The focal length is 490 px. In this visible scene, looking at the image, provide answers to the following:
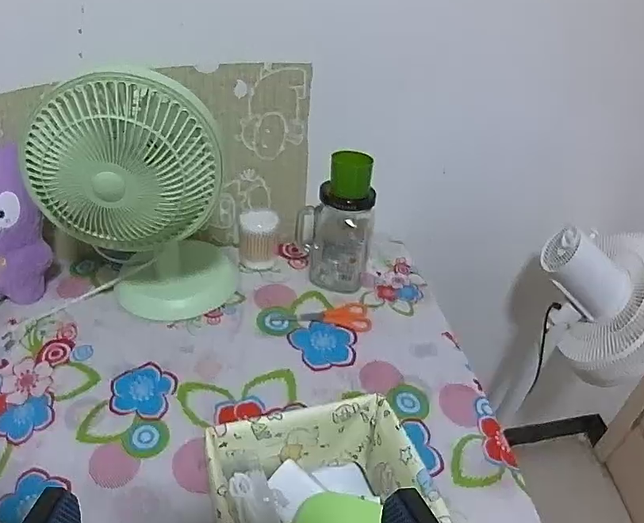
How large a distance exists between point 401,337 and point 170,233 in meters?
0.31

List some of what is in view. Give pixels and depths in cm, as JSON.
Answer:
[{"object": "small swab jar", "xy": [259, 238], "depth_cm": 67.7}, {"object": "pale green patterned storage box", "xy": [234, 452], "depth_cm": 36.6}, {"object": "green desk fan", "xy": [127, 191], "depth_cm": 44.8}, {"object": "purple plush", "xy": [0, 238], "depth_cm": 55.1}, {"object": "green cup", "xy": [351, 174], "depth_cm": 59.2}, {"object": "white floor fan", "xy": [615, 302], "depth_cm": 72.5}]

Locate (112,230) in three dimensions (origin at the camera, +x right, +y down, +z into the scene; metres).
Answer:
(-0.217, -0.038, 0.482)

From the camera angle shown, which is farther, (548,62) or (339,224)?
(548,62)

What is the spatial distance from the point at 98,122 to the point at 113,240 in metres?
0.14

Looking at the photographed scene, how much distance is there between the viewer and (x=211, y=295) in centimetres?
62.5

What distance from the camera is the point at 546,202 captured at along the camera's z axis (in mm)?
850

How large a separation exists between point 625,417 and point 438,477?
115.6cm

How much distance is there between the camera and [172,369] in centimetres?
52.6

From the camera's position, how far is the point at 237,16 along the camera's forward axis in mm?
580

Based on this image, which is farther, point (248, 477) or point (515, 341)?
point (515, 341)

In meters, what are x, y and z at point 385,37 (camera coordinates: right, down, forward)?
(0.100, -0.318, 0.638)

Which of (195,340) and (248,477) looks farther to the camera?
(195,340)

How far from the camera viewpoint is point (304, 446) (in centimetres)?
39.1

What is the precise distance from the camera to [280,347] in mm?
574

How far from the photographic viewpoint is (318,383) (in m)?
0.53

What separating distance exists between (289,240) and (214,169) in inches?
12.35

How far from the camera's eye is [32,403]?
0.46 metres
